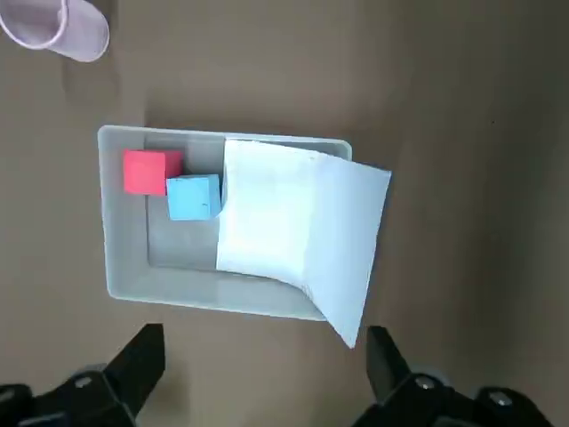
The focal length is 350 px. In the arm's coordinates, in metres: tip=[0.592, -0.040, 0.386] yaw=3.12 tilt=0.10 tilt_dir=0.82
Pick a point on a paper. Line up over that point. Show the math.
Paper: pixel (300, 215)
Spot straight below the gripper: (302, 200)
Gap right in the image ~ -0.002 m
Gap up in the image ~ -0.025 m
Image right, in the arm's axes = (cos(yaw), sin(yaw)) = (cos(3.12), sin(3.12)) = (-1.000, 0.022)
Image up, in the arm's axes = (-sin(yaw), cos(yaw)) = (-0.022, -1.000)
Move = gap right * image right + gap up * image up = -0.002 * (-1.000, 0.022) + (-0.025) * (-0.022, -1.000) = (0.003, 0.025) m
New position = tip + move = (0.592, -0.040) + (0.003, 0.025) = (0.595, -0.015) m
Distance to move = sqrt(0.003**2 + 0.025**2) = 0.025 m
Lined up to begin with (within 0.02 m)? 0.025 >= 0.02, so no
